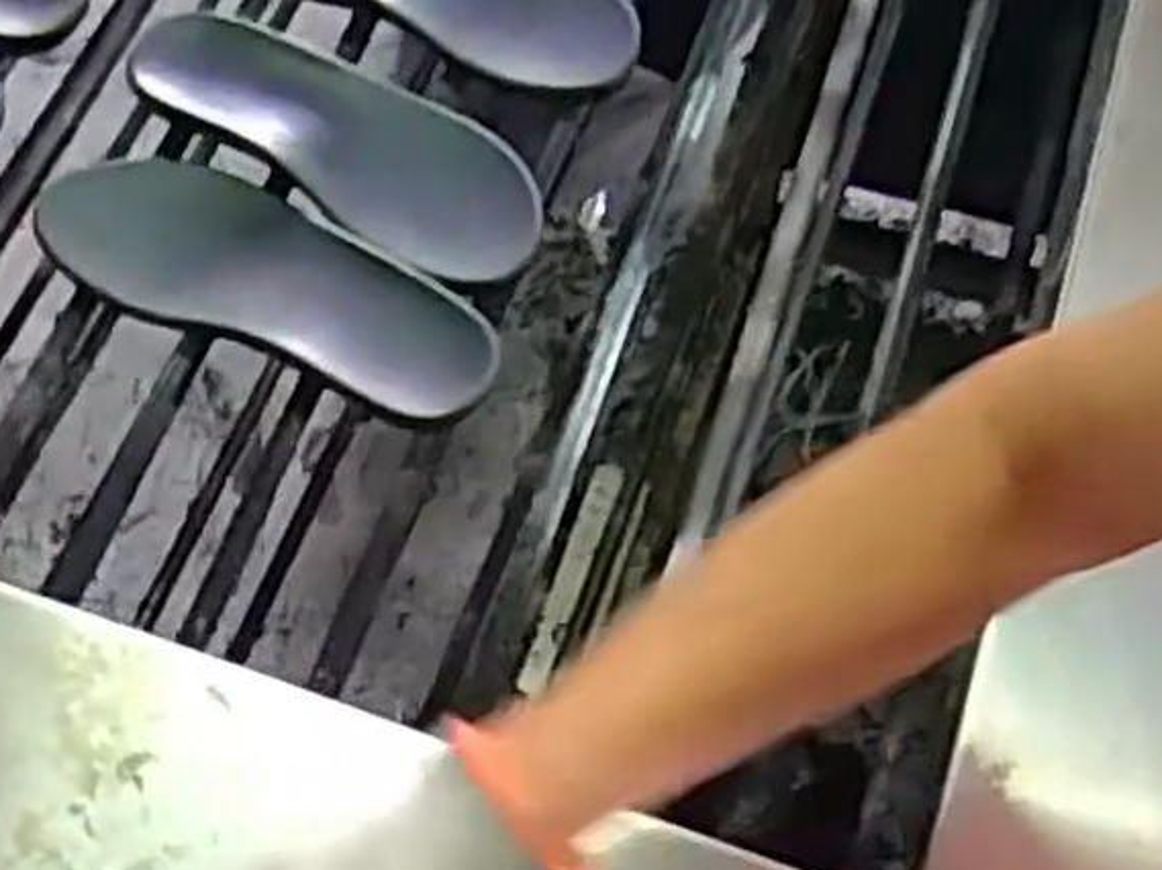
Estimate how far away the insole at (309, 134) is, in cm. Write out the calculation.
Opposite edges: (139, 37), (537, 252)
Real span ≈ 23.4 cm
Span in the image = √((537 − 139)² + (252 − 37)²) = 452 px
Focal length ≈ 1410 px
Distance = focal length × real span / span in the image = 1410 × 23.4 / 452 = 73.0 cm
